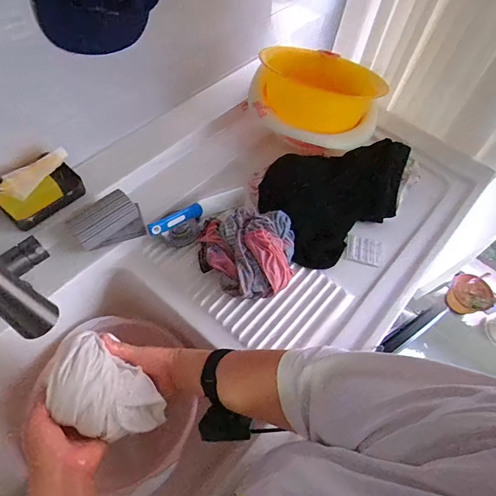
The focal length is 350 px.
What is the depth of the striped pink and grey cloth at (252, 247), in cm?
60.5
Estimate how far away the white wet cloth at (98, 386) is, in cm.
44.2
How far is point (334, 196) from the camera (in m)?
0.617
